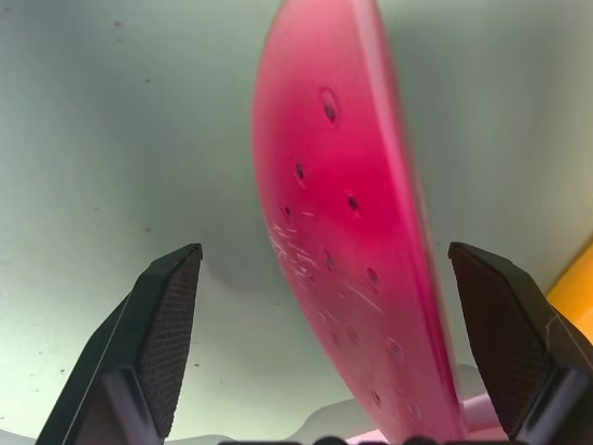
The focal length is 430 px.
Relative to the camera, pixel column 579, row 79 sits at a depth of 139 millimetres.
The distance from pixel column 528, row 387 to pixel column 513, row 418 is 10 millimetres.
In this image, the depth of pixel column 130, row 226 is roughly 132 millimetres.
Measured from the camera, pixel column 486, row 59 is 132 millimetres away.
